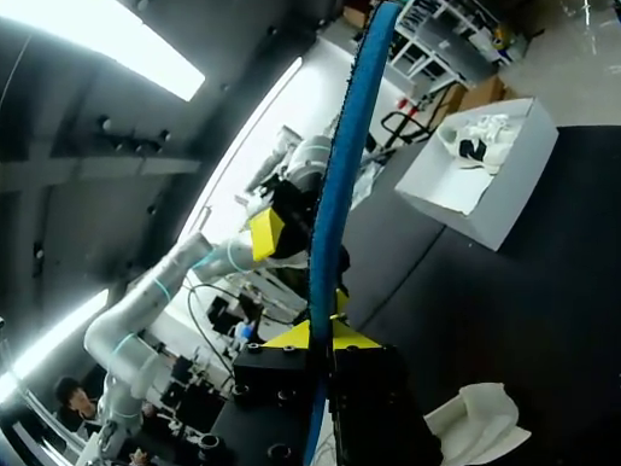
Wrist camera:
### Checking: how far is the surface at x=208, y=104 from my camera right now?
The camera is 3938 mm from the surface at x=208, y=104.

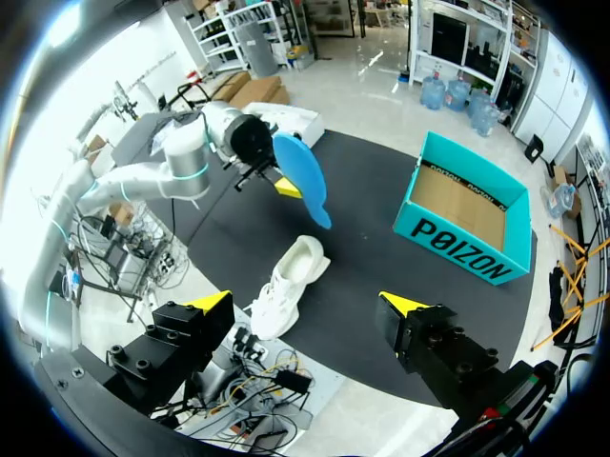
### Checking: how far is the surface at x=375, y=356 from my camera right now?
The camera is 404 mm from the surface at x=375, y=356.

